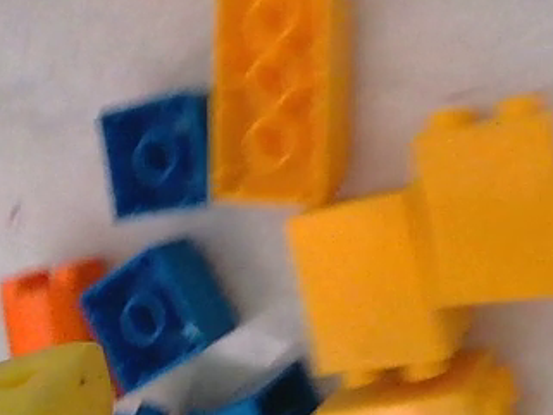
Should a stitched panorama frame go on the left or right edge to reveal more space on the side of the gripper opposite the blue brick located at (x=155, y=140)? right
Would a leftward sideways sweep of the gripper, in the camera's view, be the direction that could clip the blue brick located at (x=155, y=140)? yes
